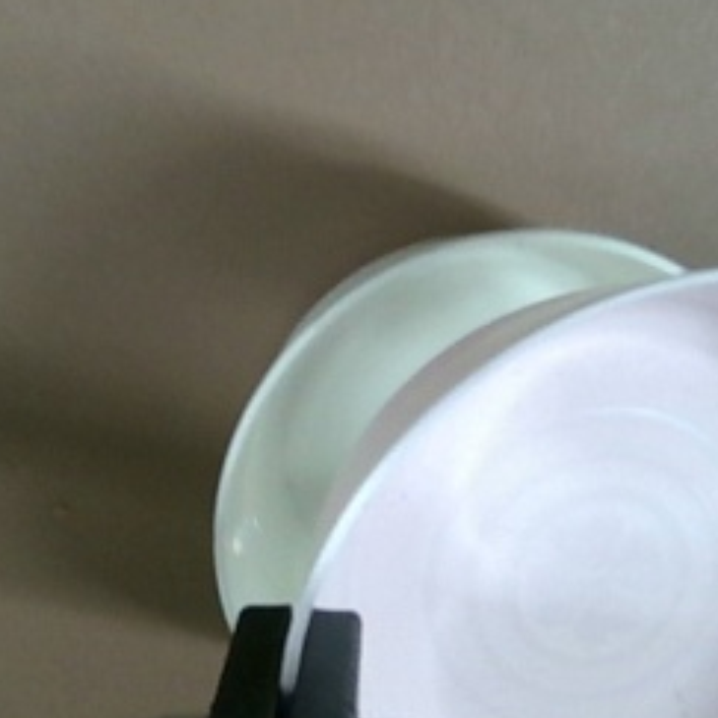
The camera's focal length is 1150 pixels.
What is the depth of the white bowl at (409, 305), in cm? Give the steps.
Physical size ≈ 9.5 cm
Edge pixels: (217, 525), (564, 231)
Size in pixels = √((564 − 217)² + (525 − 231)²) = 455 px
Distance from the camera = focal length × physical size / size in pixels = 1150 × 9.5 / 455 = 24.0 cm
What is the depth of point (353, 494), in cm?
15.4
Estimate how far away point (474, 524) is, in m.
0.196
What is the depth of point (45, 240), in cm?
23.9
